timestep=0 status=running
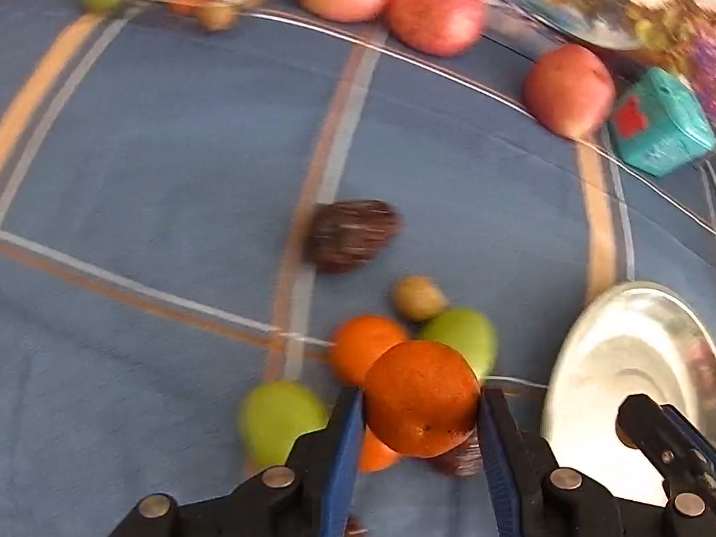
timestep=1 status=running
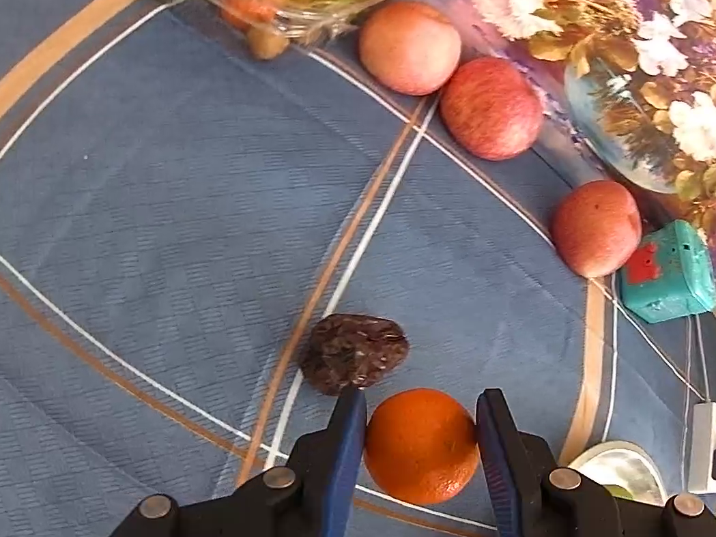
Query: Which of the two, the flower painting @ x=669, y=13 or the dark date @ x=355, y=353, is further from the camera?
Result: the flower painting
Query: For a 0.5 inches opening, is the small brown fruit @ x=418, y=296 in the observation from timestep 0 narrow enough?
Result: no
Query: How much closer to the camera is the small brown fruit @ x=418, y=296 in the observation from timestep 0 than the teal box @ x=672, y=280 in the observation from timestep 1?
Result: 4 inches
